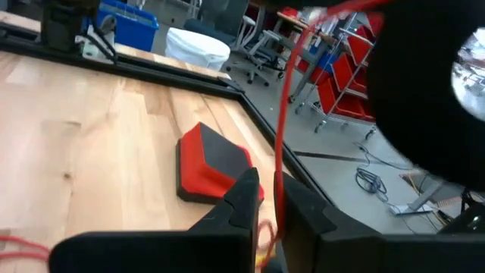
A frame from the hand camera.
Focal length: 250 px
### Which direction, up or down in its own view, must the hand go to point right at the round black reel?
Go up to aim at the round black reel.

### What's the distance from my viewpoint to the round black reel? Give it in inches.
It's roughly 2.8 inches from the lens.

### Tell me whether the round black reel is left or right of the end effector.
The answer is right.

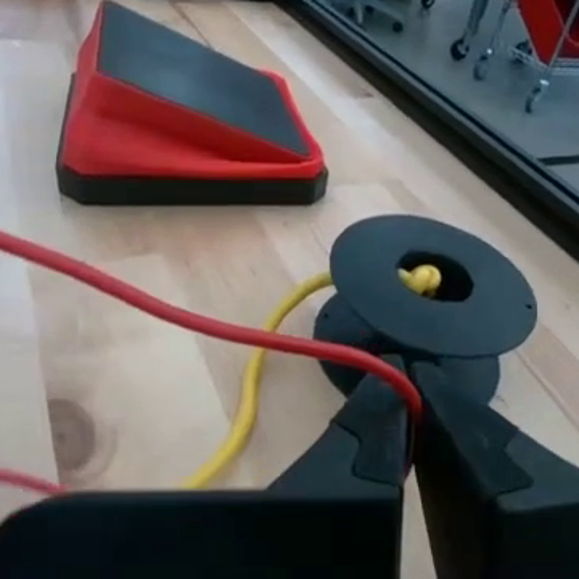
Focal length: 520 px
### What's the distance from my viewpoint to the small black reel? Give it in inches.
It's roughly 5.9 inches from the lens.

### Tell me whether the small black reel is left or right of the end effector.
The answer is right.

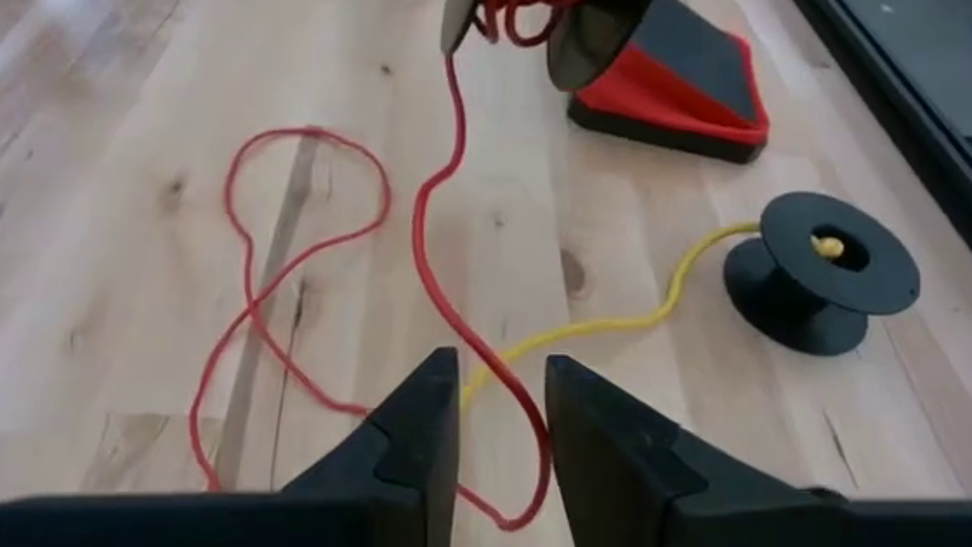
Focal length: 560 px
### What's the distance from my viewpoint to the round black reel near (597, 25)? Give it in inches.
It's roughly 5.2 inches from the lens.

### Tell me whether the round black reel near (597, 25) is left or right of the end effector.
The answer is right.

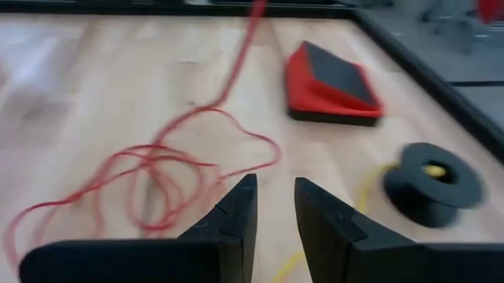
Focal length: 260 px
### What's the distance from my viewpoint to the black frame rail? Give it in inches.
It's roughly 11.8 inches from the lens.

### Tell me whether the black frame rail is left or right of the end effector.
The answer is right.

